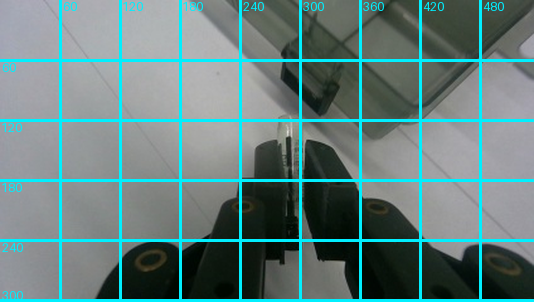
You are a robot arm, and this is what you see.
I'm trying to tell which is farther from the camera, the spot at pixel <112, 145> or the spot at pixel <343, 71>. The spot at pixel <112, 145>.
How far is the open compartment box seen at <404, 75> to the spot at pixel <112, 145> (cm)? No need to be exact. 14 cm.
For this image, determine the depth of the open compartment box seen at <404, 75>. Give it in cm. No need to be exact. 13 cm.
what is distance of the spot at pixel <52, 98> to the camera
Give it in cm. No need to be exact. 14 cm.
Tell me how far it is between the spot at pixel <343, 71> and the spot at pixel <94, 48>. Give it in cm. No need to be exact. 13 cm.
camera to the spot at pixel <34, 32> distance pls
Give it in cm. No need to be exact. 15 cm.
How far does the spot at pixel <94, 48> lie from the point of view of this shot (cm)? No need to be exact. 14 cm.
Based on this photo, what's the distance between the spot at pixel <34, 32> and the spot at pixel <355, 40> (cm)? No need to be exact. 17 cm.
